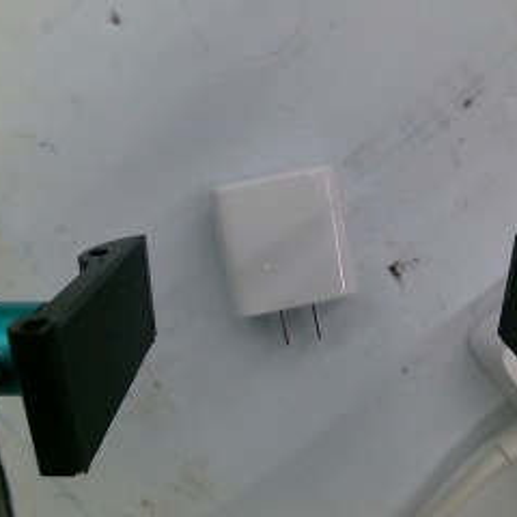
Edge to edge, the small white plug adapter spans 4.6 cm.
